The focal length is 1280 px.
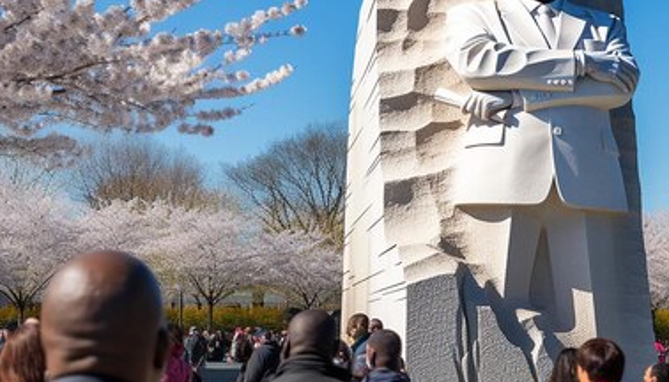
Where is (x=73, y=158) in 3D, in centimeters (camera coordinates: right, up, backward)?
(-225, 28, -1104)

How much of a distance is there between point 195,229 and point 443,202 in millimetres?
28458

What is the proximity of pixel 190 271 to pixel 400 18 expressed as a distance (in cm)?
2852

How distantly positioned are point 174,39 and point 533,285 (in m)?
4.82

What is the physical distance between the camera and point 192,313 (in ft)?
144

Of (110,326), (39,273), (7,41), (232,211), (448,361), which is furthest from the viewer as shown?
(232,211)

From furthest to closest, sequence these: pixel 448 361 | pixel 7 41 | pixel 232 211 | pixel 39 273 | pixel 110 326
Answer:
pixel 232 211 > pixel 39 273 > pixel 448 361 > pixel 7 41 > pixel 110 326

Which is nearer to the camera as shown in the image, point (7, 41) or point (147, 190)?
point (7, 41)

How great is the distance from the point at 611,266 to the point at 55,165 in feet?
18.3

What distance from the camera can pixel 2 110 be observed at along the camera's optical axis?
8.94m

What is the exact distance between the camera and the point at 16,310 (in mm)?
39934

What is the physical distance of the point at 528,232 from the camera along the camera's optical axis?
40.3ft

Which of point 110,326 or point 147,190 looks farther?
point 147,190

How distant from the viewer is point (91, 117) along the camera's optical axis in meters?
9.68

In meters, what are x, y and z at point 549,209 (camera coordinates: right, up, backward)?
(2.08, -0.18, -12.35)

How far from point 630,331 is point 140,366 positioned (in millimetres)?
11176

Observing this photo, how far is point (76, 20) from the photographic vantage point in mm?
8755

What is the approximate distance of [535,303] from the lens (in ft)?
41.1

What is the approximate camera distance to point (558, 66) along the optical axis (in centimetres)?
1198

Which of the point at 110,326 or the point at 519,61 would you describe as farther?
the point at 519,61

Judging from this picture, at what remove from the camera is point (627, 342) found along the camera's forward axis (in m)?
12.9

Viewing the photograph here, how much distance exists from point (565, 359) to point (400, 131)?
294 inches

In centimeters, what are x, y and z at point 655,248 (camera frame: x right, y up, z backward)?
(1016, -182, -4044)
